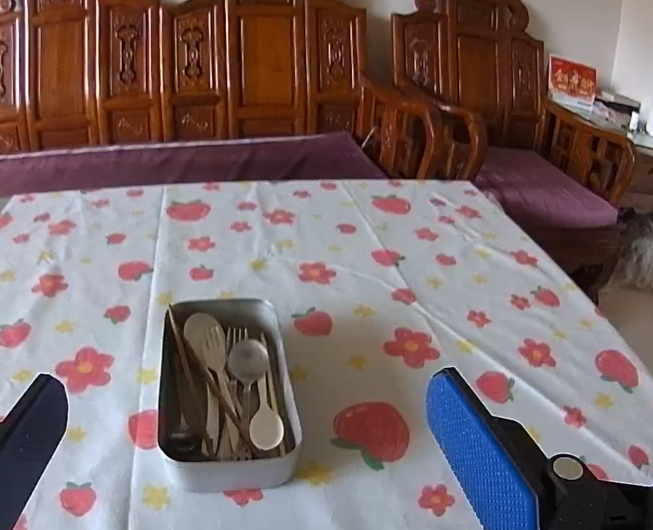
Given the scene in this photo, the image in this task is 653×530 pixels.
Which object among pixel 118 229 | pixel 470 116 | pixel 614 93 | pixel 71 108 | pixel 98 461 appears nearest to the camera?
pixel 98 461

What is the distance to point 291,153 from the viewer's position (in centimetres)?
132.7

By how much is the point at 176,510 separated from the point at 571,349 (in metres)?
0.533

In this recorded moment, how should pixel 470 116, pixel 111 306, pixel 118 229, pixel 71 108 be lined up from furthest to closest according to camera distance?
1. pixel 71 108
2. pixel 470 116
3. pixel 118 229
4. pixel 111 306

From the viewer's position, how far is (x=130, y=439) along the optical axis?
37.8cm

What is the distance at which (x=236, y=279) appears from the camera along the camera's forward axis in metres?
0.611

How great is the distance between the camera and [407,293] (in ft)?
2.066

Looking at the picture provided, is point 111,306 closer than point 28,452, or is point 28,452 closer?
point 28,452

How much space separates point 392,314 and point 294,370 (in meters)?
0.168

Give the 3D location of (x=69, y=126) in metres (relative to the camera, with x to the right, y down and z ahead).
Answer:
(-0.849, -0.471, 1.274)

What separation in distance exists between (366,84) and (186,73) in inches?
23.49

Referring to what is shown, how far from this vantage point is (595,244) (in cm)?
126.6

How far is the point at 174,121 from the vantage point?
1370 millimetres

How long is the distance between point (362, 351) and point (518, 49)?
1589mm

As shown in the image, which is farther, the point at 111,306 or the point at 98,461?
the point at 111,306

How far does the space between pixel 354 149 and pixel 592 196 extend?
83.2 centimetres

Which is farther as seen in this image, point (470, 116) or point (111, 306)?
point (470, 116)

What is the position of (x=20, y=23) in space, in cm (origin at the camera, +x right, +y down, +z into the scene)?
(-100.2, -83.2, 109.3)

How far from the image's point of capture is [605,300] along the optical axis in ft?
5.076

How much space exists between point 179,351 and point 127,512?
17.4 centimetres

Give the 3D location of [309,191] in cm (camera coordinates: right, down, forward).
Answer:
(-3.2, -14.5, 87.3)

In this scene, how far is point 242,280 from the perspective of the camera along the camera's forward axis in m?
0.613

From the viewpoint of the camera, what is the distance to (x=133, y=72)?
50.08 inches
